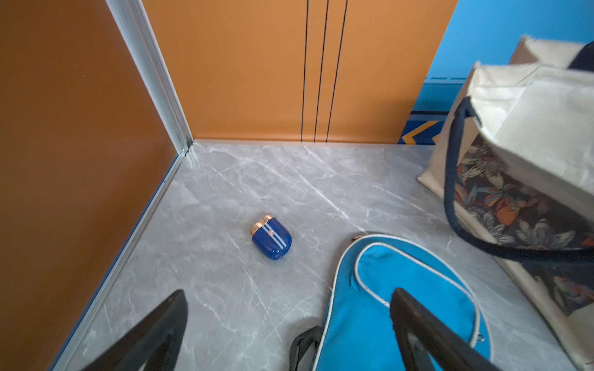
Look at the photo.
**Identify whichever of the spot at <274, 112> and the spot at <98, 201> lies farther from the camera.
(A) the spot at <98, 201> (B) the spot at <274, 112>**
(B) the spot at <274, 112>

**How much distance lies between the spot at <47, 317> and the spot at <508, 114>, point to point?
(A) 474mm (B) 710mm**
(B) 710mm

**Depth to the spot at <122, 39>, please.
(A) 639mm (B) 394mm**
(B) 394mm

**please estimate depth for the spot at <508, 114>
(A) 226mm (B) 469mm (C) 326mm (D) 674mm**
(C) 326mm

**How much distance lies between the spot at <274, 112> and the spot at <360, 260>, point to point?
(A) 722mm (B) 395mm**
(B) 395mm

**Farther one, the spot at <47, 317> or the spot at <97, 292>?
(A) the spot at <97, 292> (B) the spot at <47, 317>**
(A) the spot at <97, 292>

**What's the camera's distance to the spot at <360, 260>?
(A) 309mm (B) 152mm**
(A) 309mm

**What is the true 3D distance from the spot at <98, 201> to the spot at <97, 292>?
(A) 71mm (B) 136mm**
(B) 136mm

